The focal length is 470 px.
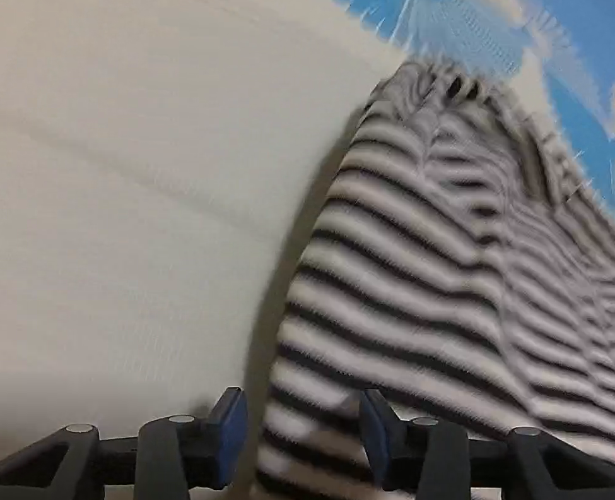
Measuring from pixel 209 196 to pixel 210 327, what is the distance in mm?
63

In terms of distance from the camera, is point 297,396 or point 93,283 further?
point 93,283

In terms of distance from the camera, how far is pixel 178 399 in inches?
7.34

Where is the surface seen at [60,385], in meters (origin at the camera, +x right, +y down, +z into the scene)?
(-0.101, 0.053, 0.167)

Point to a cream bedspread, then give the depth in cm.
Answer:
[36, 182], 18.6 cm

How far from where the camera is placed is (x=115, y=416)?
173mm

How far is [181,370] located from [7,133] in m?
0.140

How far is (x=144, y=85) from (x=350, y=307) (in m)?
0.156

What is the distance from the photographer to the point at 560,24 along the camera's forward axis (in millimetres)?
514

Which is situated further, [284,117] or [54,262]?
[284,117]

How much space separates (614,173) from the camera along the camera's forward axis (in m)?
0.439

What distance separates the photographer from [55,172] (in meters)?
0.192

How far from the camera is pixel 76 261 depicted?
7.29 inches

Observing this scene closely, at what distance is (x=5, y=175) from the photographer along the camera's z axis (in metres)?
0.180

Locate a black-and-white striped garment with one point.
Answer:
[478,295]

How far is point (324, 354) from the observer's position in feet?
0.542

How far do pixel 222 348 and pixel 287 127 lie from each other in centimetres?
12.5

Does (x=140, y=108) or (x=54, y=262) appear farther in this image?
(x=140, y=108)

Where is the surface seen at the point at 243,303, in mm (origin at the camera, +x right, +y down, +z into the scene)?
(-29, 24, 212)
